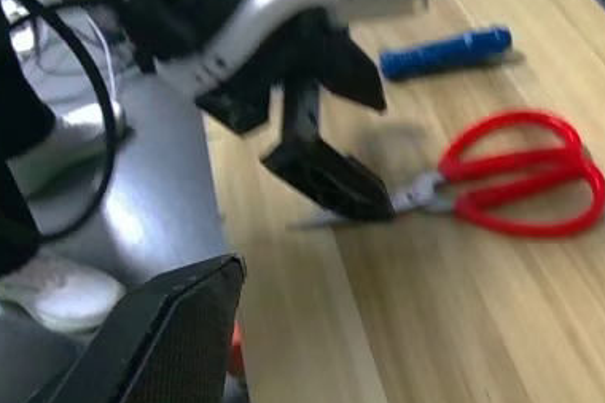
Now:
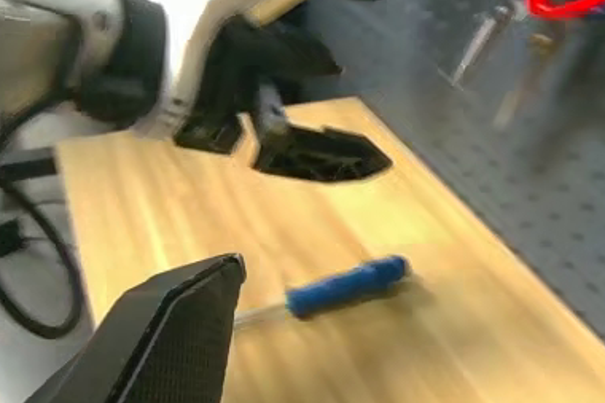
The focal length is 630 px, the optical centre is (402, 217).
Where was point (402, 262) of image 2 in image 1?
[504, 34]
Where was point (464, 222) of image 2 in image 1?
[583, 6]
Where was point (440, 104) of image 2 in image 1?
out of view
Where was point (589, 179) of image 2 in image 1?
out of view
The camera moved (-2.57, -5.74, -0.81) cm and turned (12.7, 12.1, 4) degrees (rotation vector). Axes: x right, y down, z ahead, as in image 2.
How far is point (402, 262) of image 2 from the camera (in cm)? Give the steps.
Same point in image 1: (504, 34)
Lens distortion: small
With the camera's turn undone = (504, 34) rotated by (-12.7, -12.1, -4) degrees = (361, 178)
Shift in y = 178 − 262 = -84 px
Pixels from centre = 178 − 217 = -39 px
Depth = (focal length × move down − pixels from centre × move ahead) ÷ shift = (630 × (-5.74) − (-39) × (-0.81)) ÷ (-84) = (-3616.2 − 31.59) ÷ (-84) = -3647.79 ÷ (-84) = 43.4 cm
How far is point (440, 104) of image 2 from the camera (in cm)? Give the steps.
Same point in image 1: out of view, so can't triangulate
Depth by eye ≈ 51.3 cm
